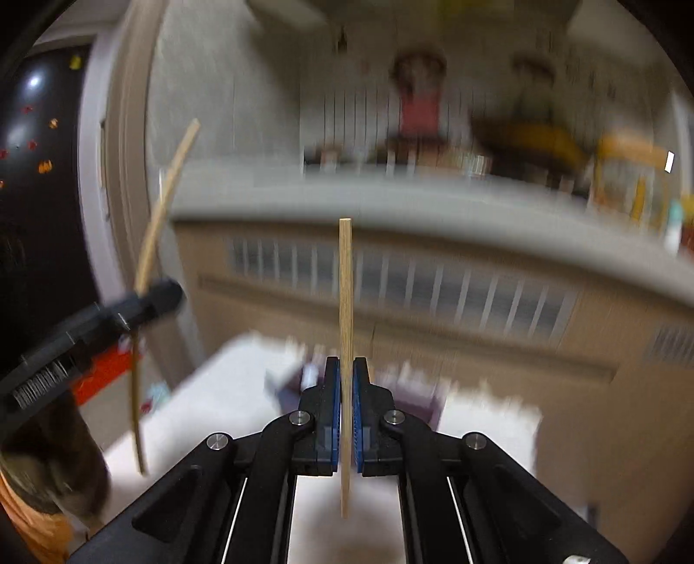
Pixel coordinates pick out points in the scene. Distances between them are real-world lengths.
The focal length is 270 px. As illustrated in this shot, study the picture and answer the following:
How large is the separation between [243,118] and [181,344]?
675 mm

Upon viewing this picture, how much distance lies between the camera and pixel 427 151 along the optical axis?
754 millimetres

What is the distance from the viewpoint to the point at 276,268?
45.5cm

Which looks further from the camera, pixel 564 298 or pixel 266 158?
pixel 266 158

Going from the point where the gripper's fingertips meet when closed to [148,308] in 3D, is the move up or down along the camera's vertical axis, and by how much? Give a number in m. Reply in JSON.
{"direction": "up", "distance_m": 0.029}

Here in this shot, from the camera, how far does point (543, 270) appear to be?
0.897 feet

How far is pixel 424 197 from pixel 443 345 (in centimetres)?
22.2

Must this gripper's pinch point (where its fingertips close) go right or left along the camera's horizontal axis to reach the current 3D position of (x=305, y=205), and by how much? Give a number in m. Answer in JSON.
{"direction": "left", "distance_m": 0.057}

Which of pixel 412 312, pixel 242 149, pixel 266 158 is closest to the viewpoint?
pixel 412 312

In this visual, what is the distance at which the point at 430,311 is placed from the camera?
1.204 ft

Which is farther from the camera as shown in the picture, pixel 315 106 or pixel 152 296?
pixel 315 106

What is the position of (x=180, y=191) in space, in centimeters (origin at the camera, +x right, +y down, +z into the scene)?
(-34.7, -21.4, 45.2)

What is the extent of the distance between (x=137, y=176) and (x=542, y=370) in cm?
84.0

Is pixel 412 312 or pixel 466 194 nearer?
pixel 466 194

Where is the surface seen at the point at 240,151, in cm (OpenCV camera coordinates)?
(-31.5, -42.4, 66.8)

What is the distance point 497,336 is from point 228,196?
0.479 m

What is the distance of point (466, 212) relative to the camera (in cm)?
27.1

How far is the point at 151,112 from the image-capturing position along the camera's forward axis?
0.368 metres

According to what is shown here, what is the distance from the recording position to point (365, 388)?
0.304ft

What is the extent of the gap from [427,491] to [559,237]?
1.016 feet

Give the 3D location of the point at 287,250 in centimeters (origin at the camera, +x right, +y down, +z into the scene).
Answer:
(-9.7, -7.2, 42.8)

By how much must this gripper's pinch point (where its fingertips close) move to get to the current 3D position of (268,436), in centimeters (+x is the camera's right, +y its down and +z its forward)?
(-2.3, 0.4, -6.3)

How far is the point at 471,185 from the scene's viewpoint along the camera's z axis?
255 millimetres

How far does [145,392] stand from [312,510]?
118.5cm

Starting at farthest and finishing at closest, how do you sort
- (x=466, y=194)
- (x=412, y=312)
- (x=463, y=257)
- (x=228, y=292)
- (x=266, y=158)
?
(x=266, y=158) > (x=228, y=292) > (x=412, y=312) > (x=463, y=257) > (x=466, y=194)

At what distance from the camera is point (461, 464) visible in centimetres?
6.1

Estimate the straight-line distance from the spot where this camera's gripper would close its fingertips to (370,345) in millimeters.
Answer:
318
